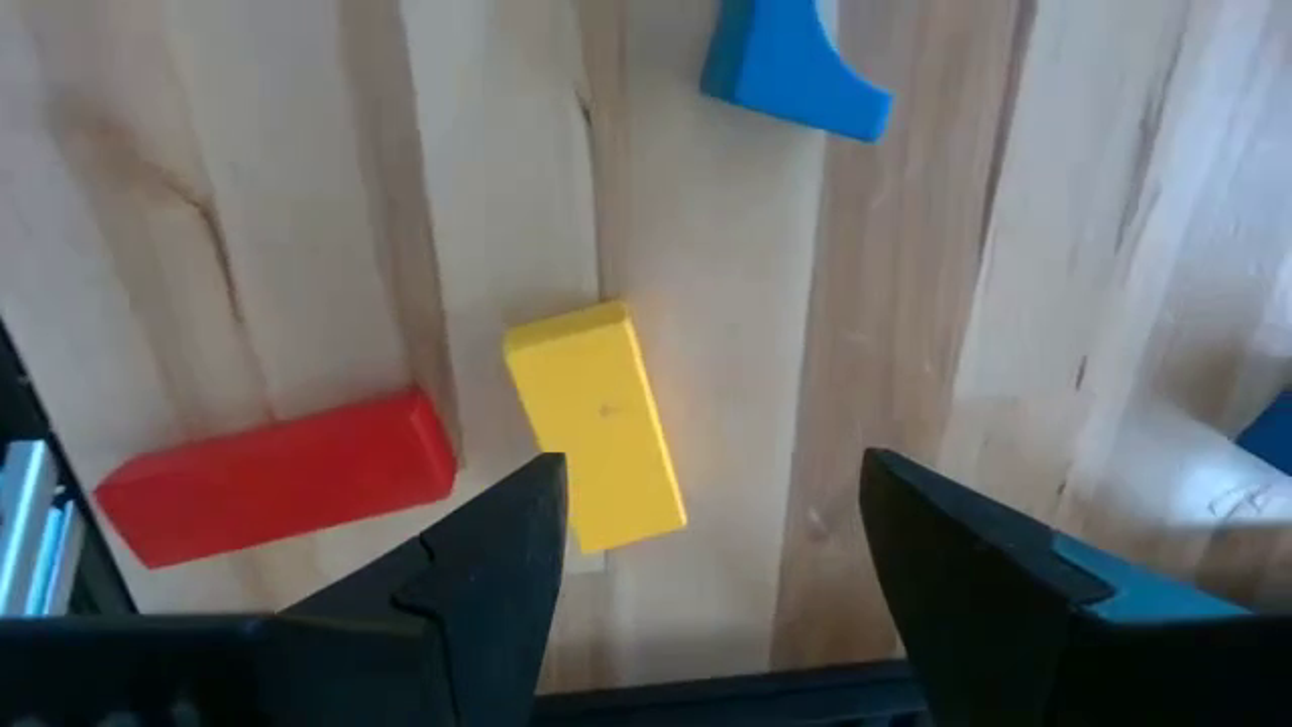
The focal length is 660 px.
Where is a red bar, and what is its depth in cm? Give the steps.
Position in the image: (273, 479)
Opposite edges: (110, 522), (445, 438)
Apparent span = √((445 − 110)² + (522 − 438)²) = 345 px
Physical span ≈ 8.1 cm
Depth = focal length × physical span / apparent span = 660 × 8.1 / 345 = 15.5 cm
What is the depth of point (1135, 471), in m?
0.201
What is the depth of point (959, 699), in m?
0.078
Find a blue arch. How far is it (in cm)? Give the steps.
Position in the image: (792, 79)
Opposite edges: (712, 37), (862, 77)
Apparent span = √((862 − 712)² + (77 − 37)²) = 155 px
Physical span ≈ 3.1 cm
Depth = focal length × physical span / apparent span = 660 × 3.1 / 155 = 13.2 cm
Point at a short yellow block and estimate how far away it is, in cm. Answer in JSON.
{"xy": [596, 429], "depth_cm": 15.6}
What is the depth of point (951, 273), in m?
0.163
